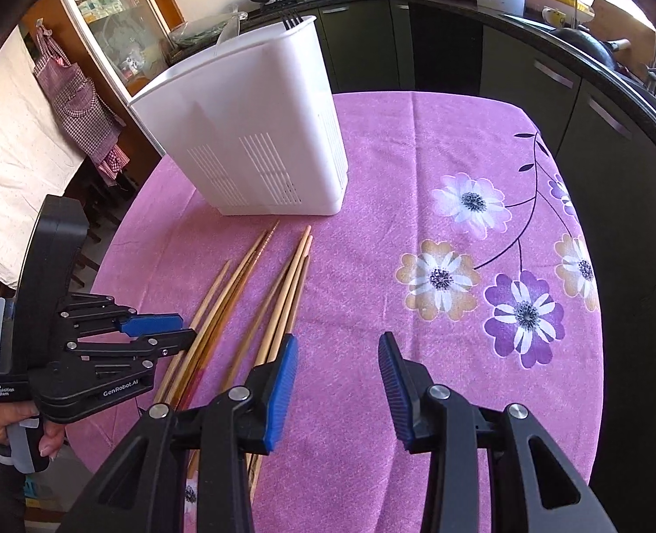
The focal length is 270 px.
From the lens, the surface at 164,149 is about 7.1 in away.
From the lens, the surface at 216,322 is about 8.2 in away.
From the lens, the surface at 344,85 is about 57.1 in away.
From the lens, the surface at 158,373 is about 7.9 in away.
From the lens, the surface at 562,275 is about 6.3 in away.
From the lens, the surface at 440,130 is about 10.5 in away.
